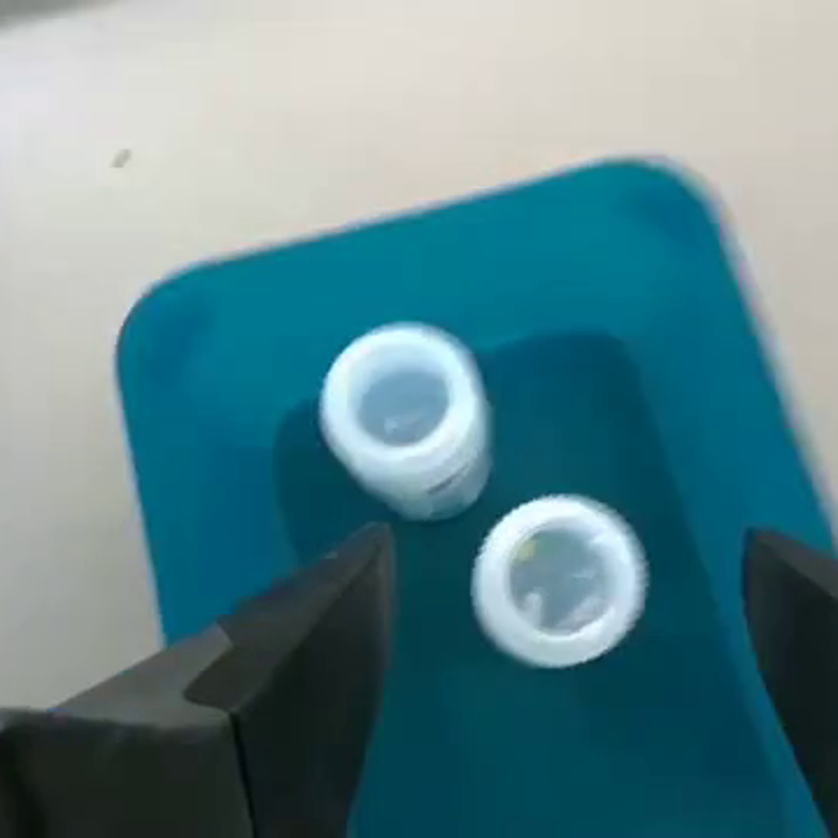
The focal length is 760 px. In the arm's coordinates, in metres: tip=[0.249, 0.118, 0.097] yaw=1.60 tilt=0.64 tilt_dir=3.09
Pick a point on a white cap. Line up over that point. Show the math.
White cap: at (545, 638)
Where the gripper would land: (543, 581)
Error right in the image ≈ 0.000 m
Error up in the image ≈ -0.011 m
Image right, in the arm's axes = (cos(yaw), sin(yaw)) = (cos(1.60), sin(1.60)) = (-0.029, 1.000)
Image up, in the arm's axes = (-sin(yaw), cos(yaw)) = (-1.000, -0.029)
Move = error right × image right + error up × image up = 0.000 × (-0.029, 1.000) + (-0.011) × (-1.000, -0.029) = (0.011, 0.000) m
Goal = tip + move = (0.249, 0.118) + (0.011, 0.000) = (0.260, 0.118) m
Length of the move = √(0.011² + 0.000²) = 0.011 m
Already lined up (within 0.02 m)? 0.011 < 0.02, so yes
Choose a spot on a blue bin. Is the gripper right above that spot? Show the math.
Blue bin: at (571, 271)
Where the gripper would land: (543, 581)
Error right in the image ≈ 0.010 m
Error up in the image ≈ 0.080 m
Image right, in the arm's axes = (cos(yaw), sin(yaw)) = (cos(1.60), sin(1.60)) = (-0.029, 1.000)
Image up, in the arm's axes = (-sin(yaw), cos(yaw)) = (-1.000, -0.029)
Move = error right × image right + error up × image up = 0.010 × (-0.029, 1.000) + 0.080 × (-1.000, -0.029) = (-0.080, 0.008) m
Goal = tip + move = (0.249, 0.118) + (-0.080, 0.008) = (0.169, 0.126) m
Length of the move = √((-0.080)² + 0.008²) = 0.080 m
Lined up (within 0.02 m)? 0.080 ≥ 0.02, so no
